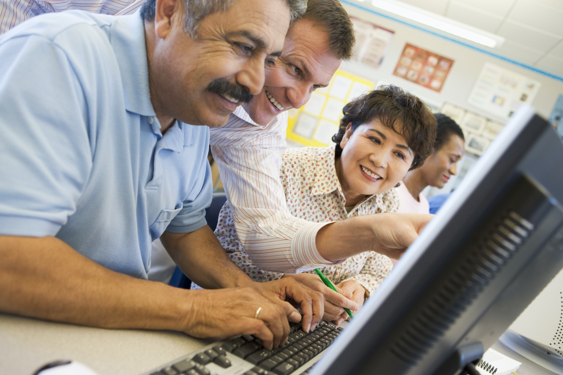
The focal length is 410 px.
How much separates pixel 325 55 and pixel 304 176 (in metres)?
0.43

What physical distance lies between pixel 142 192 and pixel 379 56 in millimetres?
3922

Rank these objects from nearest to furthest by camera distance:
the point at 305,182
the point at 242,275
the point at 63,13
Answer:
1. the point at 63,13
2. the point at 242,275
3. the point at 305,182

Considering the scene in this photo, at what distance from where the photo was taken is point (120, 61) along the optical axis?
0.71 meters

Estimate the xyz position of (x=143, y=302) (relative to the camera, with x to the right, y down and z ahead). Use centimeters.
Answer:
(-21, 17, 61)

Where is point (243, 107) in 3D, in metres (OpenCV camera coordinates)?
(-0.11, -0.22, 1.15)

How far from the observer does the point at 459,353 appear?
469mm

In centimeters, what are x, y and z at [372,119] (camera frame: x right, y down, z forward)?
(33, -24, 147)

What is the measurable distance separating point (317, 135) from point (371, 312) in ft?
12.9

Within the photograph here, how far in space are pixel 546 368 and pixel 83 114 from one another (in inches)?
52.4

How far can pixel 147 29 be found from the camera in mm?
757

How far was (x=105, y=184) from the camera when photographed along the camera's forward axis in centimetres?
68

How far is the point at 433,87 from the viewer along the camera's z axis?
417cm

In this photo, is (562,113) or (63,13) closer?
(63,13)

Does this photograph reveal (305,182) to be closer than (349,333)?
No

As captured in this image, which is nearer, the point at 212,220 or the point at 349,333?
the point at 349,333

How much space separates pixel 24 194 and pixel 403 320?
466 millimetres

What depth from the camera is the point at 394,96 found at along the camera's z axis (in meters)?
1.48

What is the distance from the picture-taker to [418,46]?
4.17 metres

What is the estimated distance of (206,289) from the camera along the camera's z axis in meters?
0.70

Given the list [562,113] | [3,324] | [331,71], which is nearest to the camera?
[3,324]

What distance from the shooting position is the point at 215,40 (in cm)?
71

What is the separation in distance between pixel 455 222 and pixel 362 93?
4.25 ft
